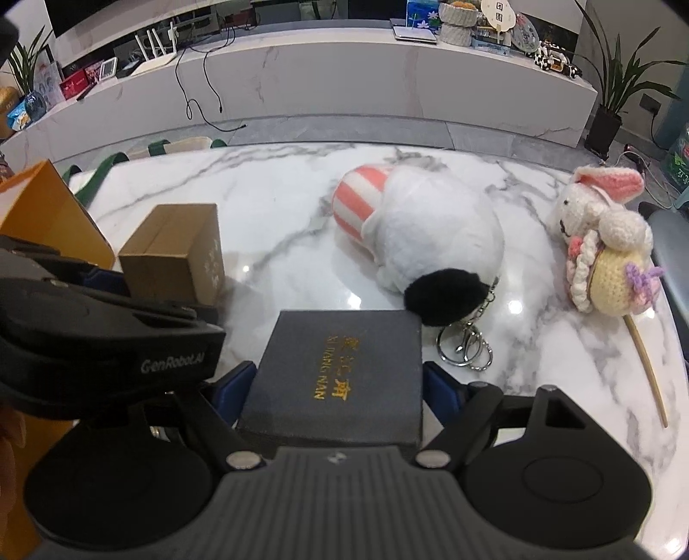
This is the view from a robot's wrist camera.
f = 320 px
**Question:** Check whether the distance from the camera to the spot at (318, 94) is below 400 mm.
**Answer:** no

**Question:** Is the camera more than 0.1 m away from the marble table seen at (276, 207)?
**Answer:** yes

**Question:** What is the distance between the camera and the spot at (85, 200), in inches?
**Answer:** 11.3 in

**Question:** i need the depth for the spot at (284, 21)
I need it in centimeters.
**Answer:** 107.3 cm

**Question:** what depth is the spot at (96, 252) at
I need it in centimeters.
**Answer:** 21.1 cm

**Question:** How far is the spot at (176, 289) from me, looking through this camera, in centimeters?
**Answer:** 15.6 cm

